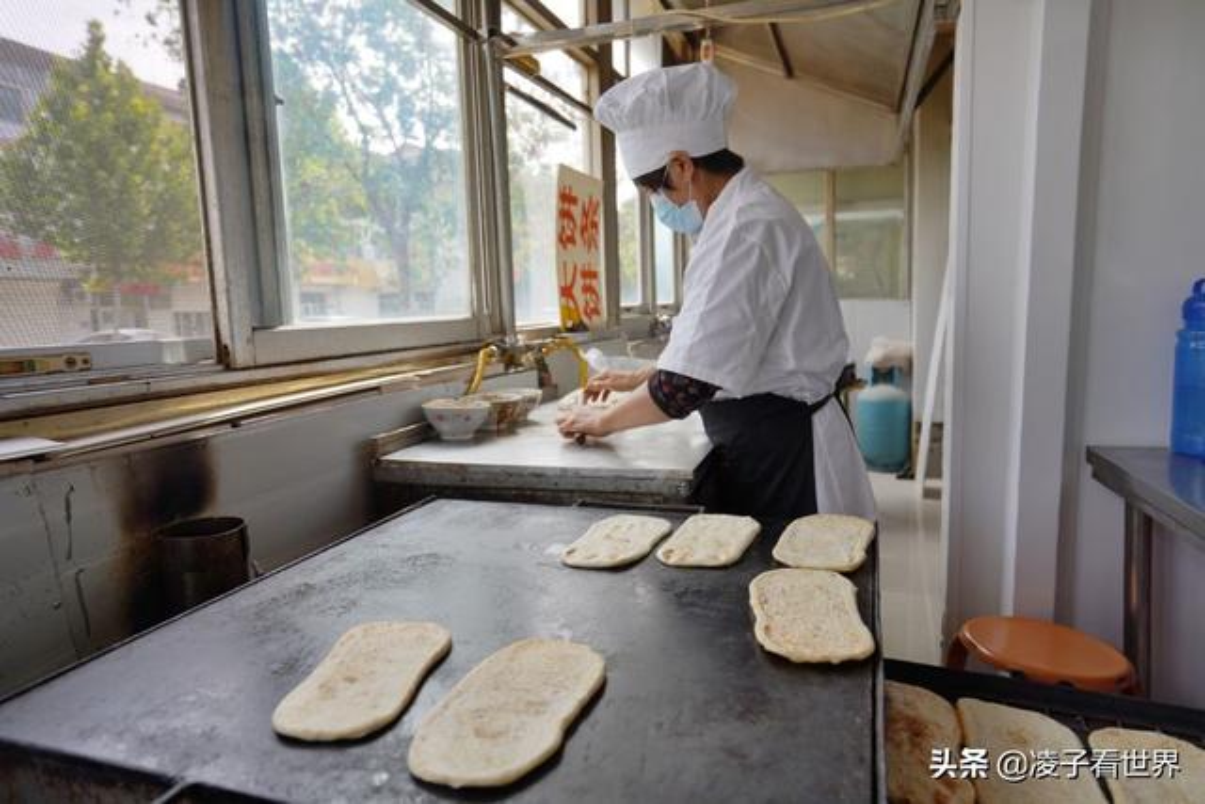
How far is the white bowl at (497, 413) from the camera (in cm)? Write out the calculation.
Edge pixels: (463, 399), (523, 399)
Real span: about 18.5 cm
Span in pixels = 523 - 463 = 60 px
Focal length: about 720 px
Distance = focal length * real span / span in pixels = 720 * 18.5 / 60 = 222.0 cm
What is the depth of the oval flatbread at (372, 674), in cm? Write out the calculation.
Edge pixels: (422, 621), (308, 742)
Real span: about 19.0 cm
Span in pixels = sqrt((422 - 308)^2 + (742 - 621)^2) = 166 px
Distance = focal length * real span / span in pixels = 720 * 19.0 / 166 = 82.4 cm
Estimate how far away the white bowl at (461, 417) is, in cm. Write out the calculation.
Edge pixels: (422, 413), (490, 413)
Real span: about 19.3 cm
Span in pixels = 490 - 422 = 68 px
Distance = focal length * real span / span in pixels = 720 * 19.3 / 68 = 204.4 cm
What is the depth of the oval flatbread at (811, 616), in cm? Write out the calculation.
Edge pixels: (753, 634), (873, 635)
Real span: about 15.8 cm
Span in pixels = sqrt((873 - 753)^2 + (635 - 634)^2) = 120 px
Distance = focal length * real span / span in pixels = 720 * 15.8 / 120 = 94.8 cm
